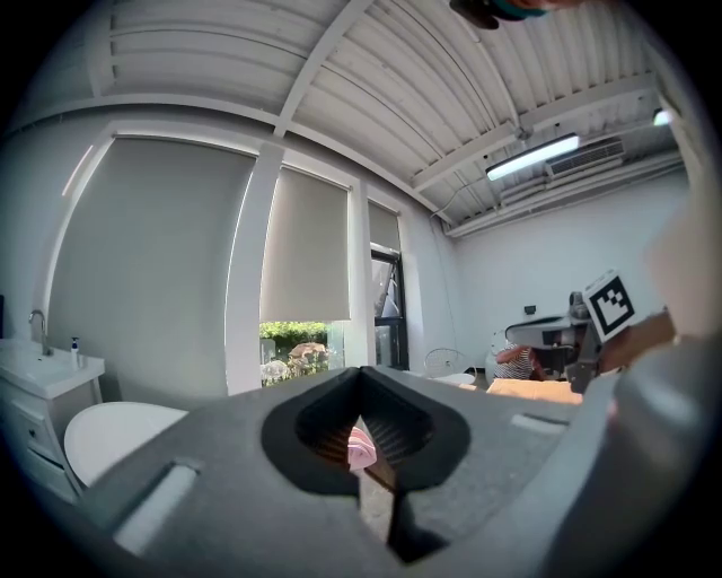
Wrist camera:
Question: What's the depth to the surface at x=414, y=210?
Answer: 230 cm.

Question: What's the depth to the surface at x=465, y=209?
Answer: 269 cm.

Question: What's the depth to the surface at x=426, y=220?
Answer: 251 cm.

